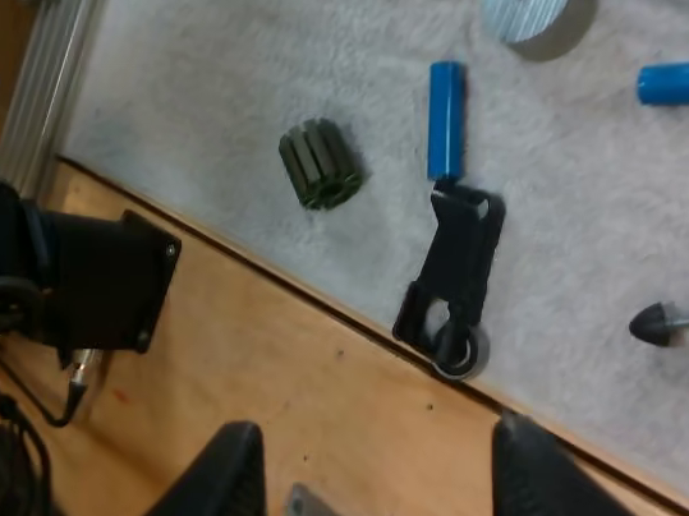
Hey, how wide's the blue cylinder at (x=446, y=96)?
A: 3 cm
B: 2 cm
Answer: B
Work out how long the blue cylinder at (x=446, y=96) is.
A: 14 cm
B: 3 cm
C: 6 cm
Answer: C
